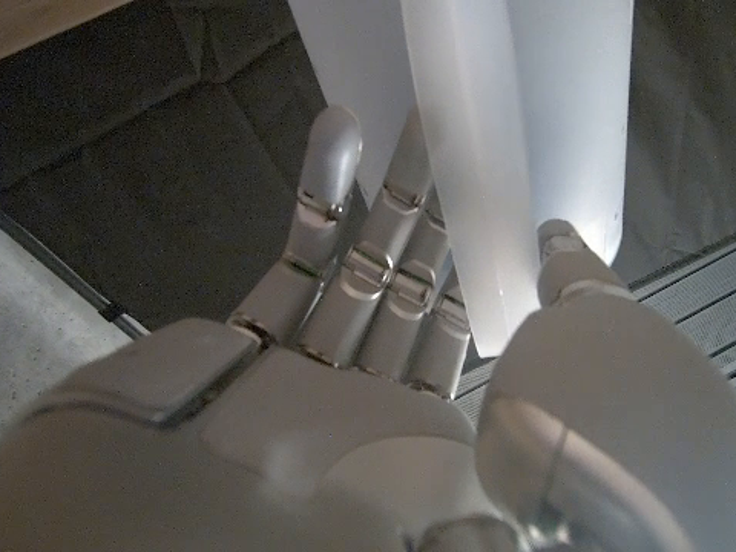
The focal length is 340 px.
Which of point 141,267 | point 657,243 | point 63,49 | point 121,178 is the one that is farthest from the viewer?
point 657,243

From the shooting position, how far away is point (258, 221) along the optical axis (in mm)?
633

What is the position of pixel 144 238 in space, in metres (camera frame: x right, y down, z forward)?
(-0.365, -0.056, 0.625)

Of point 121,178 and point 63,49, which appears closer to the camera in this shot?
point 63,49

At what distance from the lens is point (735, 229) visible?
2.579 ft

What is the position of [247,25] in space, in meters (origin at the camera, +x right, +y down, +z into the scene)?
(-0.160, -0.317, 0.505)

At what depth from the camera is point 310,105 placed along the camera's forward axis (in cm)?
55.7

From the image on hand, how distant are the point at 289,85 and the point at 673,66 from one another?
0.71m

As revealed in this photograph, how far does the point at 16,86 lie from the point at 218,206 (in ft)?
0.84

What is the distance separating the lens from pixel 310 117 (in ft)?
1.85

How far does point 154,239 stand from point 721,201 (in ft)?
4.07

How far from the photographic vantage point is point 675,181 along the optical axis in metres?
0.70

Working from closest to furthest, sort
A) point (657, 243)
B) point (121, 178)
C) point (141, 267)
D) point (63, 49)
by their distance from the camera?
point (63, 49) → point (121, 178) → point (141, 267) → point (657, 243)

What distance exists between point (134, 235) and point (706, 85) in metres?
1.10

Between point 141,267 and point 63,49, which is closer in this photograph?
point 63,49

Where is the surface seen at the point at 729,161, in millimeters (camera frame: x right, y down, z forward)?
(840, -247, 695)

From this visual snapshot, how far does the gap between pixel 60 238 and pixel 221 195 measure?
0.25 metres

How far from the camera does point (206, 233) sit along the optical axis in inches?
24.93

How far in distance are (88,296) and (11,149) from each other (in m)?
0.23

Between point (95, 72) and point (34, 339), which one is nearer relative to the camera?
point (95, 72)

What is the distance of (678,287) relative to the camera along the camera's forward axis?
1566 mm

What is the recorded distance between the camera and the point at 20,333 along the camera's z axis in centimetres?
59.4

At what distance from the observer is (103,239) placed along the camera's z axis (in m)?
0.62
